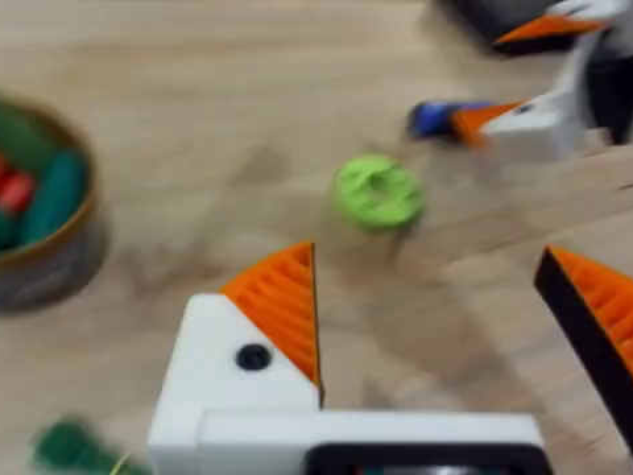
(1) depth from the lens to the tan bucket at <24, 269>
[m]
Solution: 0.31 m
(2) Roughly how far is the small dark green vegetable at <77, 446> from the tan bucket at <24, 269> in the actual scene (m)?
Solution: 0.12 m
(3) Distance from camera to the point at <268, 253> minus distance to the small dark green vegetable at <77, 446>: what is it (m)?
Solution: 0.11 m
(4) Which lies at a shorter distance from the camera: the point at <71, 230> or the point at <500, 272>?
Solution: The point at <71, 230>
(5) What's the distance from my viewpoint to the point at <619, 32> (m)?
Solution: 0.32 m
